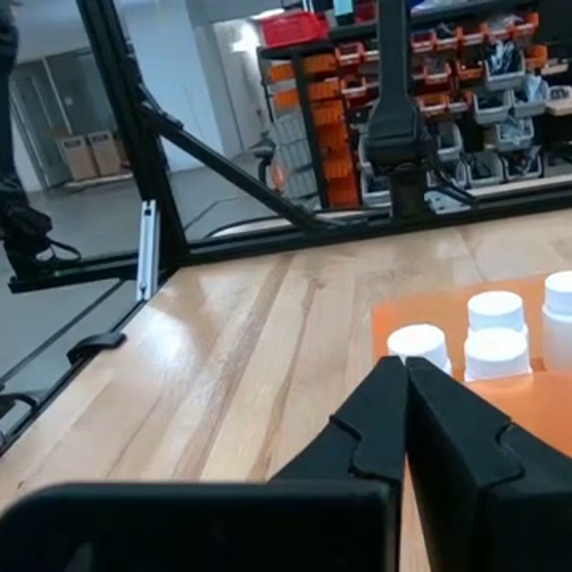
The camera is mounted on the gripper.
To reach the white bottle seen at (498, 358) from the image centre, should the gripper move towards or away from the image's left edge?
Away from
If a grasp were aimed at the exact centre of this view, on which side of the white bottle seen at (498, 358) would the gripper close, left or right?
Left
